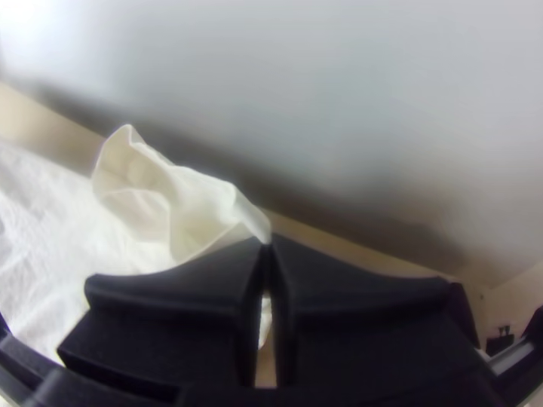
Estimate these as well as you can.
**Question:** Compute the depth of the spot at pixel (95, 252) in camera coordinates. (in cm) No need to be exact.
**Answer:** 23 centimetres

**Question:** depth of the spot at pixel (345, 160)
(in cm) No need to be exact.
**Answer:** 35 centimetres

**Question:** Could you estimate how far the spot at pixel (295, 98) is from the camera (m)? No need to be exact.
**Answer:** 0.30 metres

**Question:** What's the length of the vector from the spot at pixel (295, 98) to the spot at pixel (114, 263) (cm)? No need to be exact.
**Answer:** 28 centimetres

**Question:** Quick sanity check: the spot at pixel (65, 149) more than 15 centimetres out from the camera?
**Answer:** Yep

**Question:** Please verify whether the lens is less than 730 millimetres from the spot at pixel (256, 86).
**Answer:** Yep

